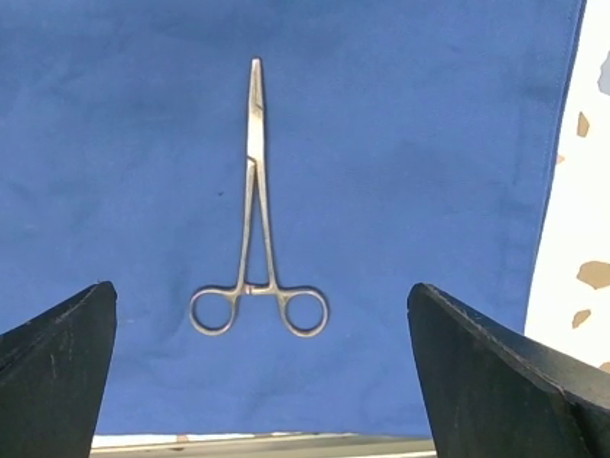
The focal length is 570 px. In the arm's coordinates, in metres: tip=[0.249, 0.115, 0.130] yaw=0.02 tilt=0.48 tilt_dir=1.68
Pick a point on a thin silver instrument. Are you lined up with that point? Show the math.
Thin silver instrument: at (257, 173)
Spot straight below the gripper: (275, 168)
Gap right in the picture ≈ -0.008 m
Gap up in the picture ≈ -0.002 m
Picture right, in the arm's axes = (cos(yaw), sin(yaw)) = (cos(0.02), sin(0.02)) = (1.000, 0.020)
Picture up, in the arm's axes = (-sin(yaw), cos(yaw)) = (-0.020, 1.000)
Move = gap right * picture right + gap up * picture up = -0.008 * (1.000, 0.020) + (-0.002) * (-0.020, 1.000) = (-0.008, -0.002) m
Target = tip + move = (0.249, 0.115) + (-0.008, -0.002) = (0.241, 0.113) m
Length of the move = sqrt((-0.008)^2 + (-0.002)^2) = 0.008 m
Lined up (within 0.02 m)? 0.008 < 0.02, so yes
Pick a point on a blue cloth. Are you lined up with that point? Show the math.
Blue cloth: at (25, 47)
Spot straight below the gripper: (275, 168)
Gap right in the picture ≈ -0.103 m
Gap up in the picture ≈ 0.053 m
Picture right, in the arm's axes = (cos(yaw), sin(yaw)) = (cos(0.02), sin(0.02)) = (1.000, 0.020)
Picture up, in the arm's axes = (-sin(yaw), cos(yaw)) = (-0.020, 1.000)
Move = gap right * picture right + gap up * picture up = -0.103 * (1.000, 0.020) + 0.053 * (-0.020, 1.000) = (-0.104, 0.051) m
Target = tip + move = (0.249, 0.115) + (-0.104, 0.051) = (0.145, 0.166) m
Length of the move = sqrt((-0.104)^2 + 0.051^2) = 0.116 m
Lined up (within 0.02 m)? 0.116 >= 0.02, so no
